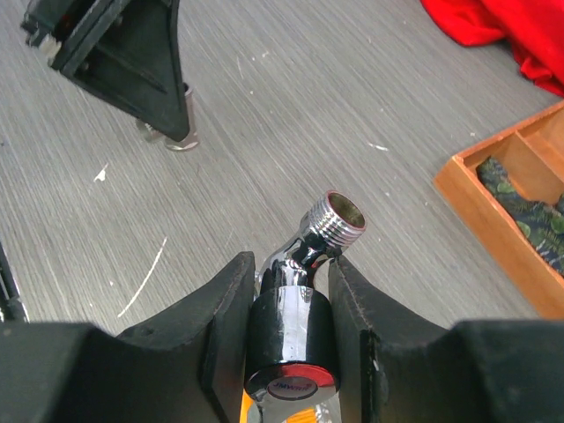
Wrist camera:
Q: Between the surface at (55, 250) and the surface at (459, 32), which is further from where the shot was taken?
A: the surface at (459, 32)
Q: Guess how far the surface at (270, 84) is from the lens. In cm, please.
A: 45.7 centimetres
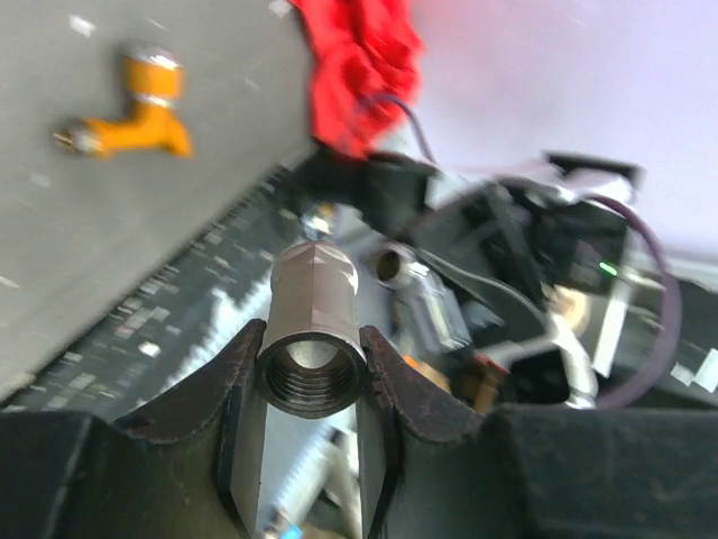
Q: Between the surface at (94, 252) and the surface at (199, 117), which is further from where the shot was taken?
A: the surface at (199, 117)
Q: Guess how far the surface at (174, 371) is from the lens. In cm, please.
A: 45.9 centimetres
